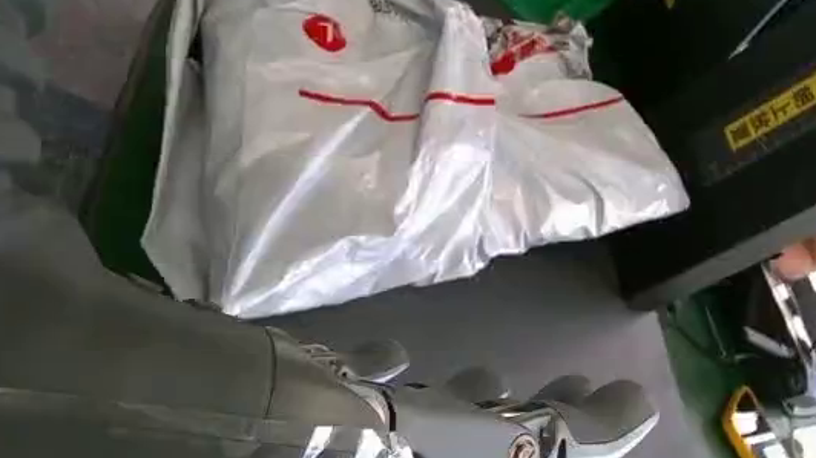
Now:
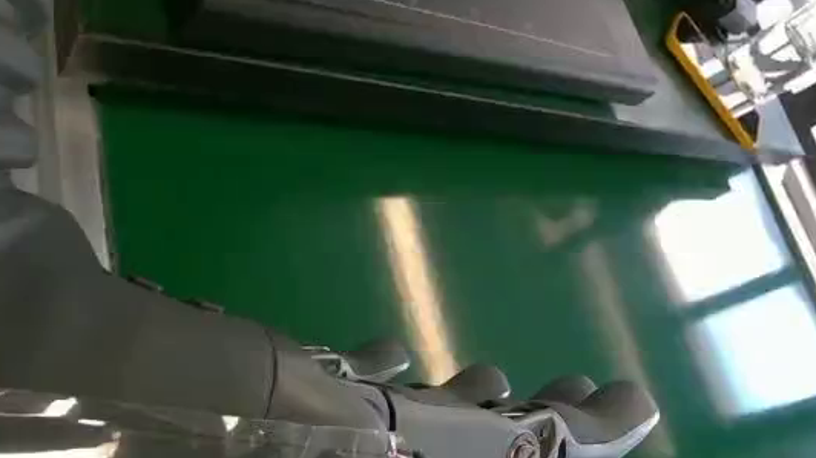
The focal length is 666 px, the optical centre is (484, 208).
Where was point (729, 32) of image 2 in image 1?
[796, 407]
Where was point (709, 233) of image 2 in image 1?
out of view
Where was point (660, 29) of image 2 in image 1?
[716, 404]
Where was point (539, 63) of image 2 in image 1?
out of view
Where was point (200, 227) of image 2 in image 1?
out of view
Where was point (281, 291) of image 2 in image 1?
out of view
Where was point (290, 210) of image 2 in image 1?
out of view
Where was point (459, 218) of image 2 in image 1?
out of view
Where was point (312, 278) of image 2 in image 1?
out of view
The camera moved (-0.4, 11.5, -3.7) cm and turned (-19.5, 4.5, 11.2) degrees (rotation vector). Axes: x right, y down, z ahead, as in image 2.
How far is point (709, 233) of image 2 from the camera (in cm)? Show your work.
In image 1: out of view, so can't triangulate
Depth by eye ≈ 72.5 cm
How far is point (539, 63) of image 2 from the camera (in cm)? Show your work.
In image 1: out of view, so can't triangulate
Depth by eye ≈ 44.4 cm
